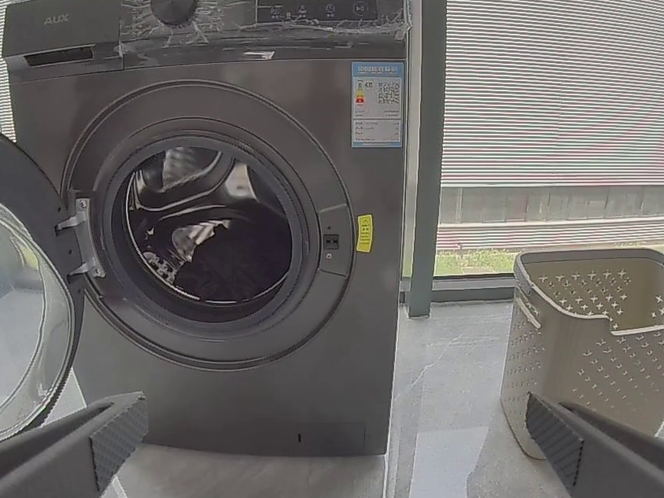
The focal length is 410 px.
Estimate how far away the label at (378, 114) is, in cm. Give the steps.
Real size: about 10.7 cm
Edges: (378, 62), (378, 146)
Size in the image = 146 - 62 = 84 px
Distance from the camera = focal length * real size / size in the image = 410 * 10.7 / 84 = 52.2 cm
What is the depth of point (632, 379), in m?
0.577
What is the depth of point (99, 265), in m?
0.590
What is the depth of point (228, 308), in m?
0.655
